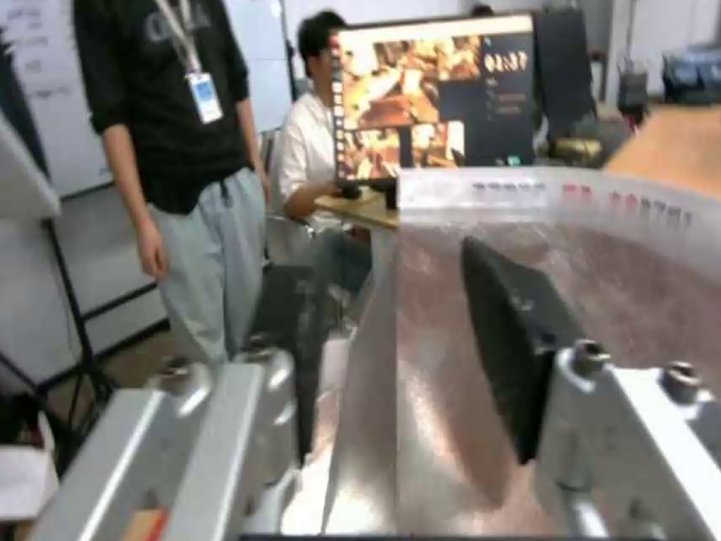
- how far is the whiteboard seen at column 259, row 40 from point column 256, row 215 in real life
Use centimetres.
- 160.0 cm
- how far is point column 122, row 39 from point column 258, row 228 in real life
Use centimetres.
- 67.2 cm
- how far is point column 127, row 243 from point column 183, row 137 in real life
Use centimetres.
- 139.1 cm
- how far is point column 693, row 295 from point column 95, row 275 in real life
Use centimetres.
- 282.0 cm
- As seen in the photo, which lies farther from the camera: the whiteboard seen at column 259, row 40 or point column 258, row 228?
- the whiteboard seen at column 259, row 40
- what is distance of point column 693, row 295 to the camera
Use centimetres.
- 21.8 cm
